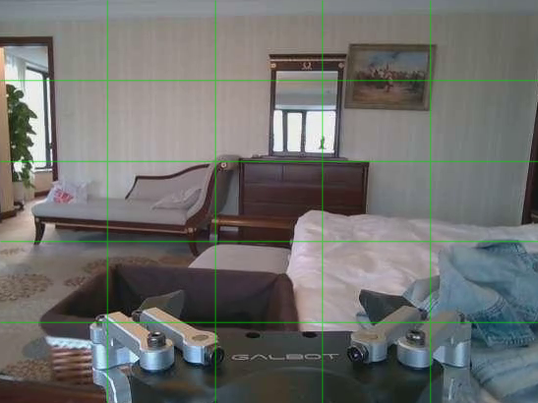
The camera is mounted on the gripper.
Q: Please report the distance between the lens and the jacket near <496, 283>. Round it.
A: 64 cm
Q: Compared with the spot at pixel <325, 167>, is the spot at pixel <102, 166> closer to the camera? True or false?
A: false
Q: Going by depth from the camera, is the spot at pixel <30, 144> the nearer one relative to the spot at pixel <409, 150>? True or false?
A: false
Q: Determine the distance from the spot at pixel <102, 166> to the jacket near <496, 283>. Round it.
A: 414 cm
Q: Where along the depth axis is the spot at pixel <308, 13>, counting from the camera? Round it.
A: 378 cm
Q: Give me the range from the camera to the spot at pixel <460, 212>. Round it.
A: 389 cm
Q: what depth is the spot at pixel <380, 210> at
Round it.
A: 396 cm
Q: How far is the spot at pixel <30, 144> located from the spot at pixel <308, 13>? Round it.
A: 403 cm
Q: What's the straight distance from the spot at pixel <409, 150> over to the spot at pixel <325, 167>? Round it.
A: 97 cm
